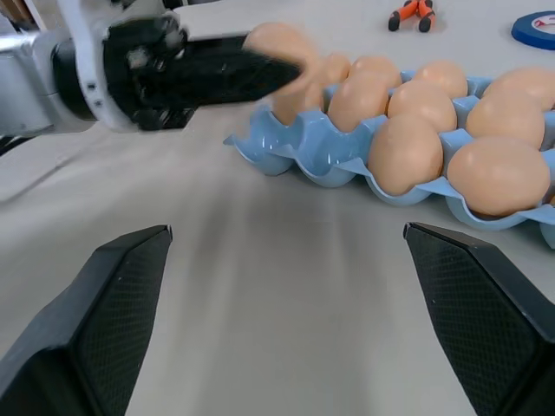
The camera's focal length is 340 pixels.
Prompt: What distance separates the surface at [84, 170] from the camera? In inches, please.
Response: about 12.3 inches

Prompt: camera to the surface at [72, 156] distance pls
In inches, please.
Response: about 13.2 inches

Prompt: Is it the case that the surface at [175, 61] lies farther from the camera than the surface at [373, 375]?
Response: yes

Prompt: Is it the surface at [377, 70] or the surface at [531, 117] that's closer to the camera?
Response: the surface at [531, 117]

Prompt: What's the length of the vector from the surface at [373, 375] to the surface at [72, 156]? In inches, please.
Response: about 13.0 inches

